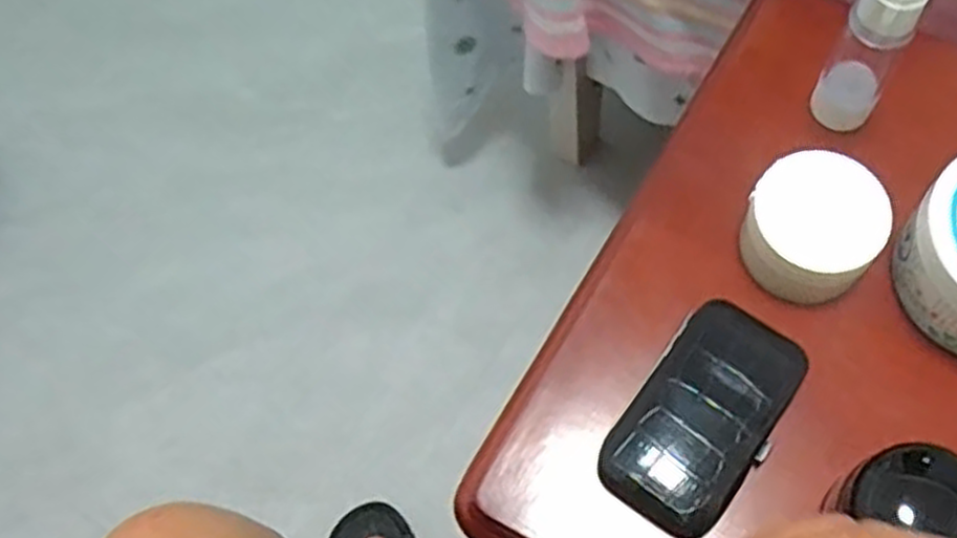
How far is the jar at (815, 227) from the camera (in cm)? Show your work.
Opposite edges: (815, 149), (815, 305)
Real size ~ 7.6 cm
Size in pixels = 305 - 149 = 156 px
Focal length ~ 840 px
Distance from the camera = focal length * real size / size in pixels = 840 * 7.6 / 156 = 40.9 cm
